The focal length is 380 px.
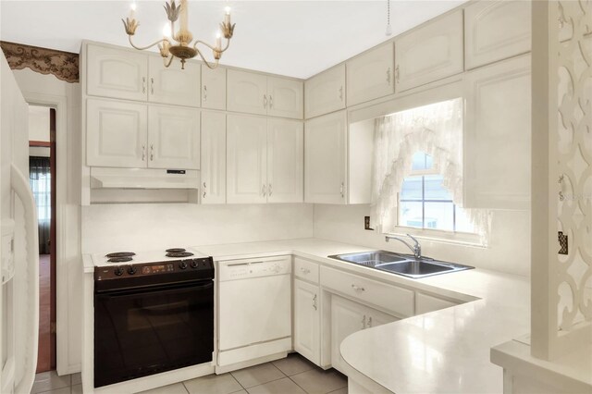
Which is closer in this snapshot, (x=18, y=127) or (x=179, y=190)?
(x=18, y=127)

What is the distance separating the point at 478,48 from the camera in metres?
2.12

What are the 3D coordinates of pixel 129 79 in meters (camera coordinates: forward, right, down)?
(2.93, -1.28, -0.91)

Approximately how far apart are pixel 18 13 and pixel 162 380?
8.65 ft

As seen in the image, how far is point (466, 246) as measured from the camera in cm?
257

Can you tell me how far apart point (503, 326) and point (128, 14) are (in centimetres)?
265

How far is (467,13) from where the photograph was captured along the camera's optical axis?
2.19m

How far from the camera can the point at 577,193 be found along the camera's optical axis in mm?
757

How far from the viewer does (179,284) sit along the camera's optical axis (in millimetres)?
2785

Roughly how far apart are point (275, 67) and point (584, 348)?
3.09 meters

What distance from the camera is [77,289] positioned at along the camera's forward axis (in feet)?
10.1

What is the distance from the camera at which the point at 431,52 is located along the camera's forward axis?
2.41 meters

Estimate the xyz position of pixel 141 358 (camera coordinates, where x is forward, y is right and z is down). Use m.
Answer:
(2.69, -1.09, 1.14)

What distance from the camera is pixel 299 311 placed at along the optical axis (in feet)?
10.5

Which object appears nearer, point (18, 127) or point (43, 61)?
point (18, 127)

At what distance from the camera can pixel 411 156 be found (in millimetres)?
2953

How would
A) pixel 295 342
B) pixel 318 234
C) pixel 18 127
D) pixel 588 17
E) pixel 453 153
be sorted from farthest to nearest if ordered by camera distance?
pixel 318 234 > pixel 295 342 > pixel 453 153 > pixel 18 127 > pixel 588 17

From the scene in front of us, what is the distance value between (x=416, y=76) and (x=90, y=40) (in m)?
2.33

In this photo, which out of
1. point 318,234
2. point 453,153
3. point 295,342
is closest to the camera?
point 453,153

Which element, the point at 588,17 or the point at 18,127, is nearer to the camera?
the point at 588,17

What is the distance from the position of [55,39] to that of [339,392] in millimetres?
3258

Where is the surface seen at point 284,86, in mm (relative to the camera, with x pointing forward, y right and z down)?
(3646, -111, -1058)

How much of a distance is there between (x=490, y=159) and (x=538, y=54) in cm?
149
